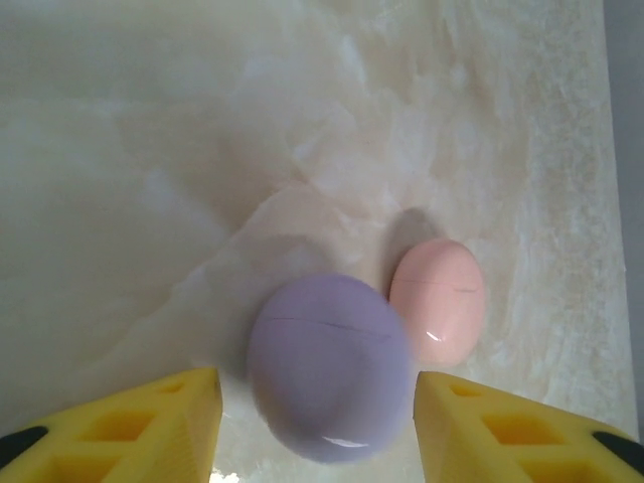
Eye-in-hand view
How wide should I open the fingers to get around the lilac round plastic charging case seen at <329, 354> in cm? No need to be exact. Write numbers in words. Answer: Four centimetres.
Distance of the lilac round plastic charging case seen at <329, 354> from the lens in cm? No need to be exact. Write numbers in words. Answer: Ten centimetres.
